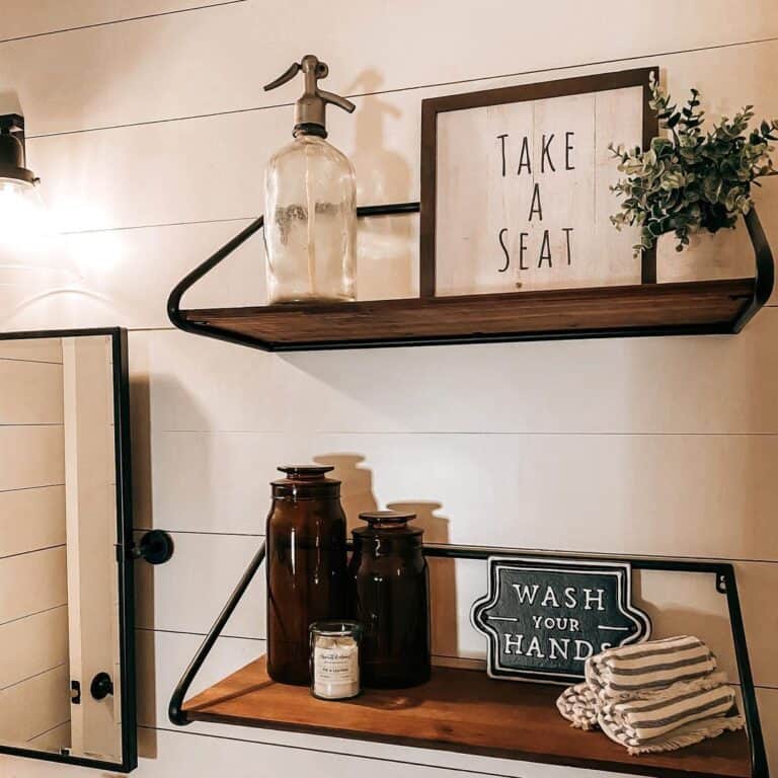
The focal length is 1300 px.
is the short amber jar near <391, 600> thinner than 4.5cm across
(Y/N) N
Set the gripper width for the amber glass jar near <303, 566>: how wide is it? 9cm
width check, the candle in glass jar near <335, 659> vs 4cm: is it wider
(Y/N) Y
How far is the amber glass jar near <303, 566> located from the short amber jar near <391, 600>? 12cm
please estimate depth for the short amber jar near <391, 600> 155cm
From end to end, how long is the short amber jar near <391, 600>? 21cm
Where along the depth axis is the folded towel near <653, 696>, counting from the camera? 141cm
